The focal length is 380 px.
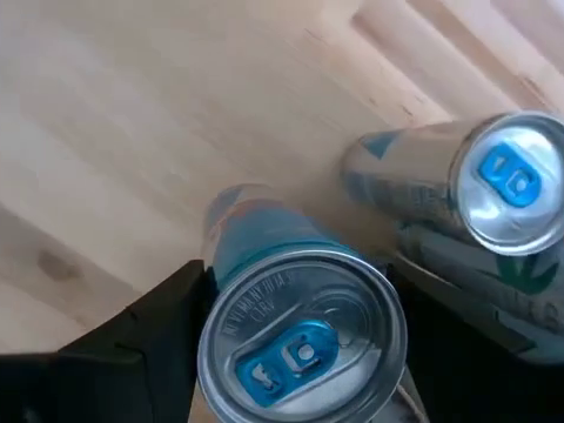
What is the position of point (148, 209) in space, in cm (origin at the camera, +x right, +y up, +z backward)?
(-9.0, 0.1, -25.3)

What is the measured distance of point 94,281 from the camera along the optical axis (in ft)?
0.978

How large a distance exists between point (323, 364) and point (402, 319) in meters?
0.022

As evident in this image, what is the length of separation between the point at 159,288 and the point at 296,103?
197 millimetres

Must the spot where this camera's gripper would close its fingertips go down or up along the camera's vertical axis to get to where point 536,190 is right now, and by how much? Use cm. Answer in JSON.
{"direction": "up", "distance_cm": 2.6}

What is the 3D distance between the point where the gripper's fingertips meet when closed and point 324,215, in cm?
16.2

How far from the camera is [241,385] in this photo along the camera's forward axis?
91mm

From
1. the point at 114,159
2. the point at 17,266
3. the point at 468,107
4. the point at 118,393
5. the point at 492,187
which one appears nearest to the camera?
the point at 118,393

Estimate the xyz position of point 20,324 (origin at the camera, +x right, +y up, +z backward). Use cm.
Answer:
(-20.8, -9.0, -29.4)

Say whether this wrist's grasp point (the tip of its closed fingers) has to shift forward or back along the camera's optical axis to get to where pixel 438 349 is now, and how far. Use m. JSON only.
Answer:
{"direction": "back", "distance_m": 0.031}

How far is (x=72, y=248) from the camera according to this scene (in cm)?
24.9

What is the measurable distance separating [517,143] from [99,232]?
0.782ft

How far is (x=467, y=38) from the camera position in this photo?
0.311 meters

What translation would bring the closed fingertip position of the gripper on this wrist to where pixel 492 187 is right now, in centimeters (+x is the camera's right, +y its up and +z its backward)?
(6.8, 2.7, -2.8)

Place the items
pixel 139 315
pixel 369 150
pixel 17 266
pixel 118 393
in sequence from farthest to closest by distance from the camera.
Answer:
pixel 17 266 > pixel 369 150 > pixel 139 315 > pixel 118 393

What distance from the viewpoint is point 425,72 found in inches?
12.21

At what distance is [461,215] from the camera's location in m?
0.139

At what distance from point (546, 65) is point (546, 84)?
0.015 m

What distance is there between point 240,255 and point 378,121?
0.197 m

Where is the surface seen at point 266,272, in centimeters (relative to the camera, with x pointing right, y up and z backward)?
(-0.4, -1.4, -8.7)

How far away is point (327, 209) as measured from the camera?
0.269 m

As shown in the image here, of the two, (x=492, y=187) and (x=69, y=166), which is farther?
(x=69, y=166)

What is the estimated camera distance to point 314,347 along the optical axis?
0.298ft

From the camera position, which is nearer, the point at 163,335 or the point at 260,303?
the point at 163,335

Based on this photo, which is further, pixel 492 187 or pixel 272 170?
pixel 272 170

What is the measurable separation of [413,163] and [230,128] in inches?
5.04

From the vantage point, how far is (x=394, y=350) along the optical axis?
0.095m
